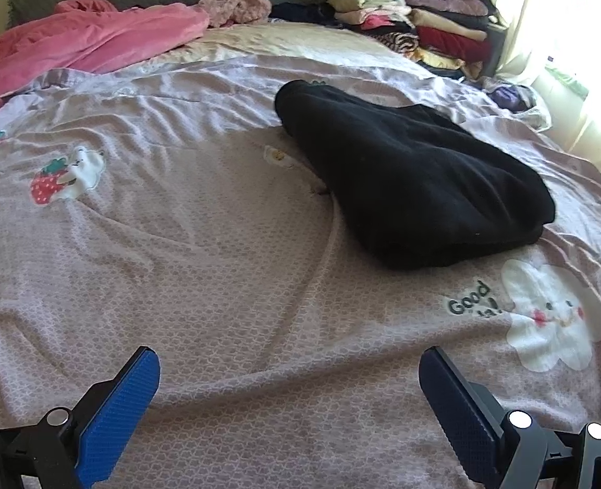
- camera to the folded black garment near [413, 187] distance pls
- Around 18.5cm.
- At which pixel can you see the lilac bedspread, and how far away, in centimetres?
- [184, 270], 18.8cm
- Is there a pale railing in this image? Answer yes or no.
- No.
